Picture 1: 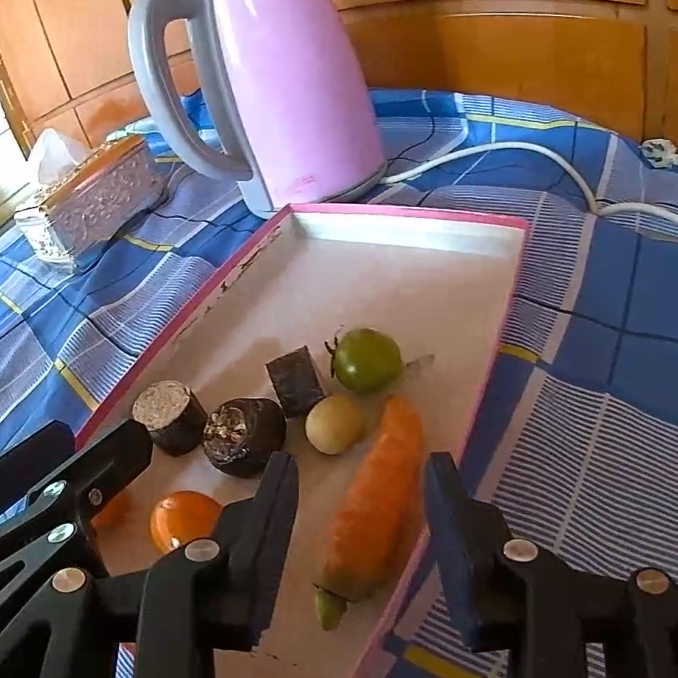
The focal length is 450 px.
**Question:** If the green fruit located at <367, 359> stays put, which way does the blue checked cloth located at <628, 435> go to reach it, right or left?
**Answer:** left

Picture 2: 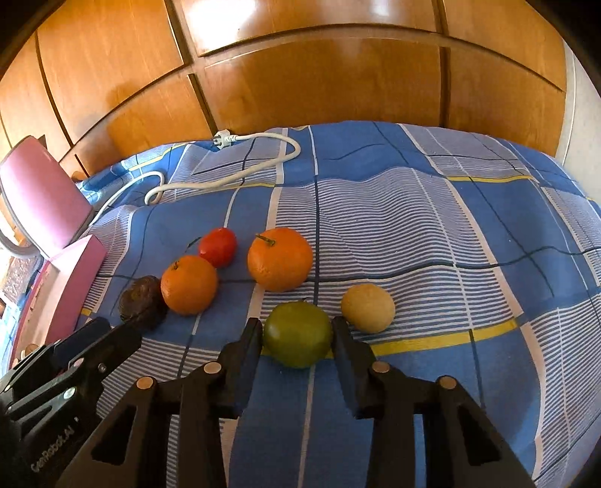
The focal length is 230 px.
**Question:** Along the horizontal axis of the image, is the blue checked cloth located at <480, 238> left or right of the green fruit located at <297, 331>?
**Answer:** right

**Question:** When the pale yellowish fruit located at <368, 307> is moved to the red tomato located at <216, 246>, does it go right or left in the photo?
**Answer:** left

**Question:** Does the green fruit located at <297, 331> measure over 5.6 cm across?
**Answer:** no

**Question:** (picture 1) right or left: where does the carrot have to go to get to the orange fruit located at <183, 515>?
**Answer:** left

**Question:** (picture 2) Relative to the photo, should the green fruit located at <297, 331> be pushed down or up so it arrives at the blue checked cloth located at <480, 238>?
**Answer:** up

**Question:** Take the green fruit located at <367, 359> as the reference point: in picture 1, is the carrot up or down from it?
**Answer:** down

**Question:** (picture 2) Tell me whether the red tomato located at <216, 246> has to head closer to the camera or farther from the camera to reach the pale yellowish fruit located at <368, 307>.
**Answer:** closer

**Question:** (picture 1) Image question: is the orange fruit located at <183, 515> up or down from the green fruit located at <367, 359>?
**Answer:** down

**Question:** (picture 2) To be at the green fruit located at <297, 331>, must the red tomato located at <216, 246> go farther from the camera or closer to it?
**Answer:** closer

